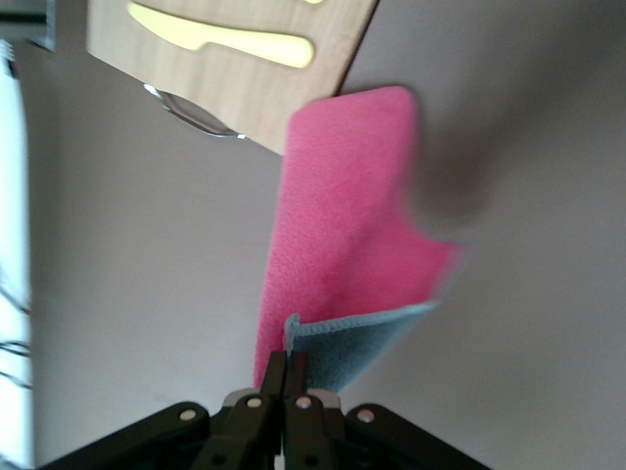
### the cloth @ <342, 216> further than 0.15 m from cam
yes

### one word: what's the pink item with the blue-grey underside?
Cloth

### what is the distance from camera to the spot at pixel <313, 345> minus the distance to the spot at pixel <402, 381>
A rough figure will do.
Close to -0.30 m.

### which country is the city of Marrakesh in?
Morocco

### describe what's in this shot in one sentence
A black gripper holds the corner of a pink cloth with a blue-grey underside on a grey surface, next to a wooden board with a yellow knife on it.

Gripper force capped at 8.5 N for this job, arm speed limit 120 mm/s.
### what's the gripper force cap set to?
8.5 N

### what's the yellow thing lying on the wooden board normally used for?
cutting or spreading food

